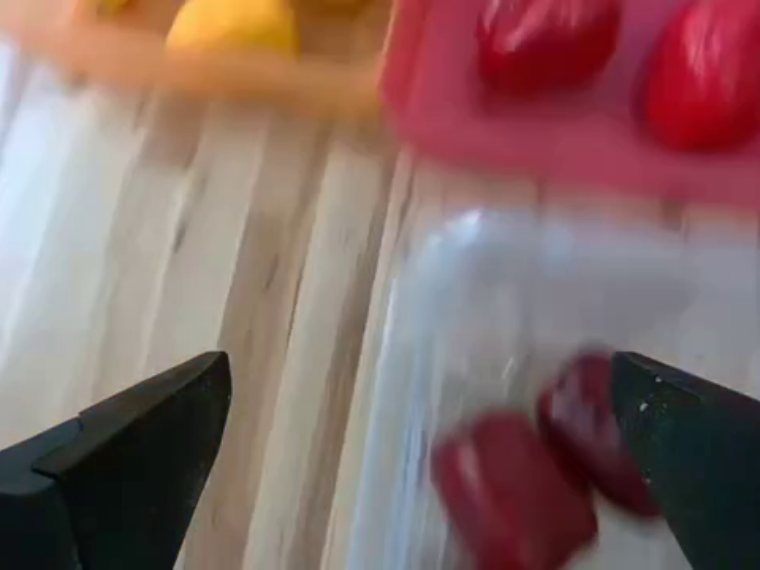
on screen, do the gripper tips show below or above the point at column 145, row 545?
above
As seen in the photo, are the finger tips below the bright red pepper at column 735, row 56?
yes
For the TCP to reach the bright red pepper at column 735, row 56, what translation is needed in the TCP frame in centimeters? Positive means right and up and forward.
(16.8, 7.8, 18.4)
